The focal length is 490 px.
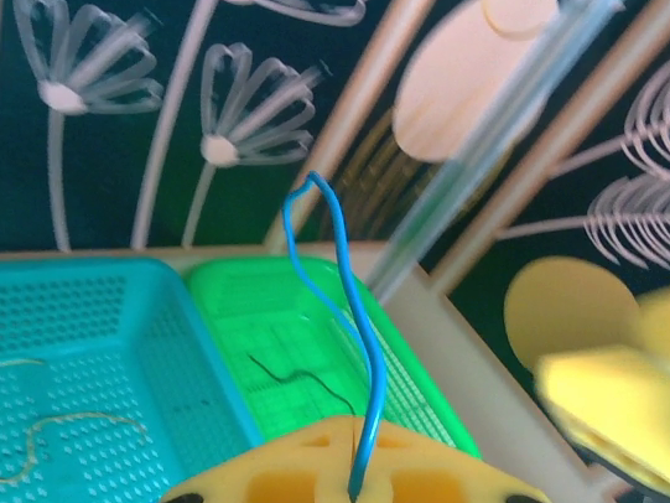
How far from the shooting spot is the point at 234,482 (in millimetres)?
67

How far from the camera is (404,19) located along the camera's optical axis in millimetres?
492

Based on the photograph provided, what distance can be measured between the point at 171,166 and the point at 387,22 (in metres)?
0.25

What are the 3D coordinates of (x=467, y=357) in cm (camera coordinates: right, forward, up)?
(20.6, 75.3, -16.5)

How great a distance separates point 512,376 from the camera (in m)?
0.70

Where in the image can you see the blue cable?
[337,284]

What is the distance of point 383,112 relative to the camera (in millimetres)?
576

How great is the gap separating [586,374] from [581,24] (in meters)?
0.58

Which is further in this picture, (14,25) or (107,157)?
(107,157)

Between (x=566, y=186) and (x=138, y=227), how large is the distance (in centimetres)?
53.0

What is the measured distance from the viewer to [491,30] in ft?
1.87

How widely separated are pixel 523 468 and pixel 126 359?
555mm

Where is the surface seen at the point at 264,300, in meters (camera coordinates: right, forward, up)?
(-0.096, 0.674, -0.067)

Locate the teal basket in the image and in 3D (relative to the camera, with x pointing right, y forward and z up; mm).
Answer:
(102, 333), at (-256, 541, -91)

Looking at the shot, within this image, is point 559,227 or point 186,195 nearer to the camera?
point 186,195

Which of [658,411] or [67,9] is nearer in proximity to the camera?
[658,411]

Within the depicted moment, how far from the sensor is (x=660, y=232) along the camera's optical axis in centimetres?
56.2

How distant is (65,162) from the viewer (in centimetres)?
41.7

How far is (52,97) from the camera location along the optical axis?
1.227ft
